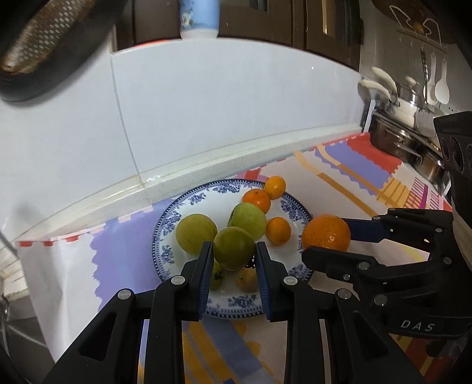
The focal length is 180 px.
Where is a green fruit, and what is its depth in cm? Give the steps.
Location: (195, 228)
Edges: (180, 246), (209, 218)
Apparent size = √((209 - 180)² + (246 - 218)²) = 40 px
Real size ≈ 4.6 cm
Depth = focal length × real size / apparent size = 180 × 4.6 / 40 = 20.7 cm
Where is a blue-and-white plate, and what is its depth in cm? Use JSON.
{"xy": [215, 199], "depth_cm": 28.5}
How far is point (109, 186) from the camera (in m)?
0.23
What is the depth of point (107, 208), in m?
0.23
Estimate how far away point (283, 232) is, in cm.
21.3
